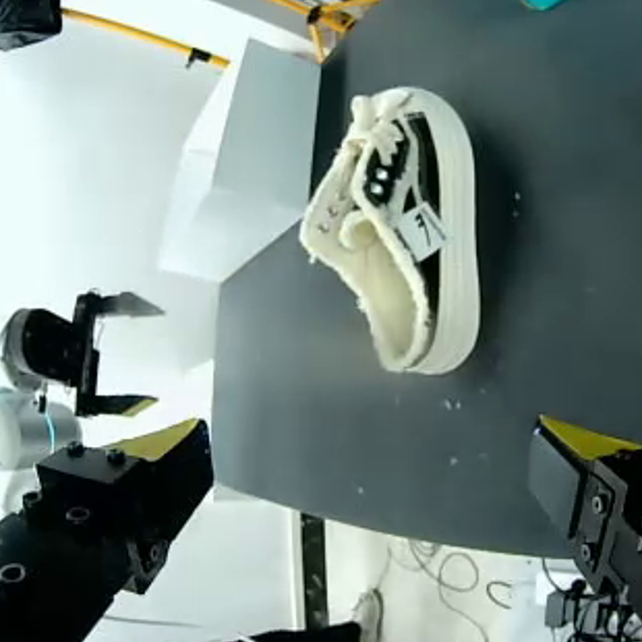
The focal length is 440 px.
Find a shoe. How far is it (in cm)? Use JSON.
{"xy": [392, 216], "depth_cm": 29.9}
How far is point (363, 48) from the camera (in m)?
0.58
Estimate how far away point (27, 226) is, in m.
1.32
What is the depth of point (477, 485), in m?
0.28
